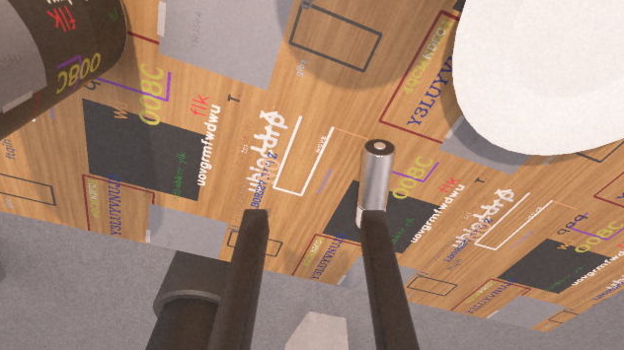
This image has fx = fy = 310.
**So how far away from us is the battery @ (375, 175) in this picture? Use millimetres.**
201

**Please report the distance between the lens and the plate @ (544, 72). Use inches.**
6.9

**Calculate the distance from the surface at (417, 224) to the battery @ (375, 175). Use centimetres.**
8.4

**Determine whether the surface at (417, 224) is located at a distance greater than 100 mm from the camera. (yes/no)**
Yes.

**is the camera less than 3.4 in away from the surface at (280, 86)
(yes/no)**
No.

